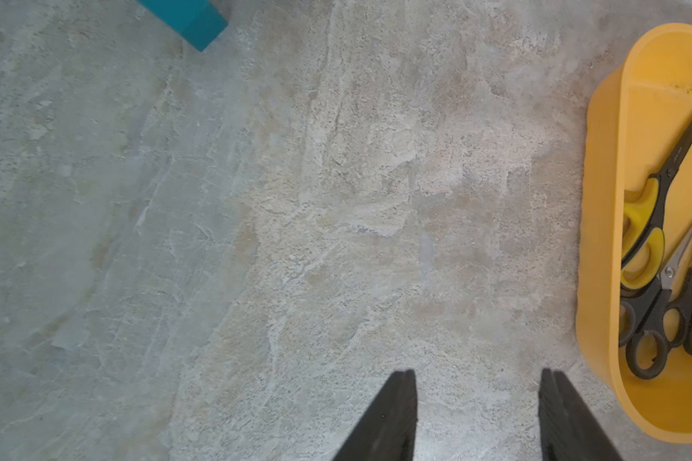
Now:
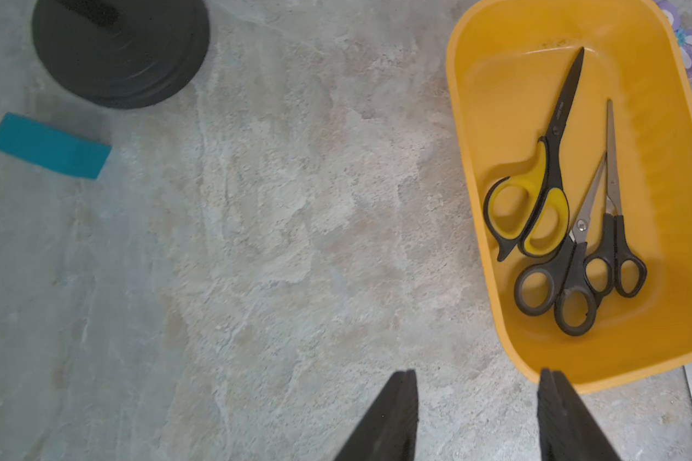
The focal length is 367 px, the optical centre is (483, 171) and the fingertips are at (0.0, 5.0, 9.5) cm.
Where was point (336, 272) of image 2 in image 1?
[427, 239]
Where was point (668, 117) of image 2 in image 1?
out of view
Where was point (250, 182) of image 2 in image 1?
[364, 116]
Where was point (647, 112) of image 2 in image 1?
out of view
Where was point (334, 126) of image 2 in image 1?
[463, 89]
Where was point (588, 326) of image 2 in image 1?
[655, 373]
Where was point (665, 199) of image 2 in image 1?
out of view
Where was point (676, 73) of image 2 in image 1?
out of view
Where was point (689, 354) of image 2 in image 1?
out of view
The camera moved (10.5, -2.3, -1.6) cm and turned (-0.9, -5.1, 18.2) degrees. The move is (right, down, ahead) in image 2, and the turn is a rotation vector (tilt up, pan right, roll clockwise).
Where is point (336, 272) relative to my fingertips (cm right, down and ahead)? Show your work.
Match in image 1: (427, 239)
Lens distortion: small
Without the rotation = (427, 239) rotated by (0.9, 5.1, -18.2) degrees = (482, 242)
Shift in x = 482 - 336 = 146 px
Pixels from centre = 482 - 483 = -1 px
Depth = (focal length × move right - pixels from centre × move ahead) / shift = (367 × 10.5 - (-1) × (-1.6)) / 146 = (3853.5 - 1.6) / 146 = 3851.9 / 146 = 26.4 cm
Right of the camera ≈ -10.5 cm
Down from the camera ≈ 6.8 cm
From the fingertips = (right, down, depth) - fingertips = (-10.5, 6.8, 26.4) - (0.0, 5.0, 9.5) = (-10.5, 1.8, 16.9) cm
Between the fingers? no
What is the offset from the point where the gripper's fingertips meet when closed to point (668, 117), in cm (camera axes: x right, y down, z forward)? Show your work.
Match in image 1: out of view, so can't triangulate
Depth by eye ≈ 26.8 cm
Right of the camera ≈ 13.6 cm
Down from the camera ≈ -3.7 cm
From the fingertips = (right, down, depth) - fingertips = (13.6, -3.7, 26.8) - (0.0, 5.0, 9.5) = (13.6, -8.7, 17.3) cm
Between the fingers? no
